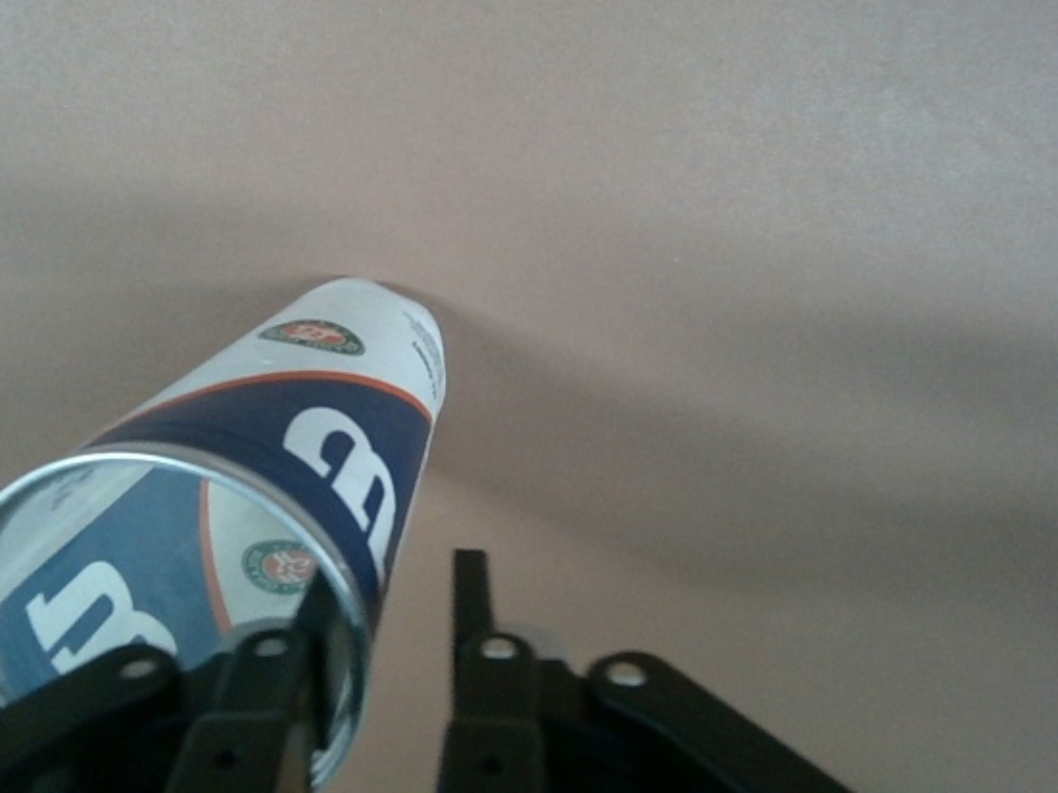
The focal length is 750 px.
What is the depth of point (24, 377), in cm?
34.1
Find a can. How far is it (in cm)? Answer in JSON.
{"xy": [181, 532], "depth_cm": 18.1}
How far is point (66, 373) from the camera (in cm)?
33.9
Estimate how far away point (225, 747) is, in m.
0.090
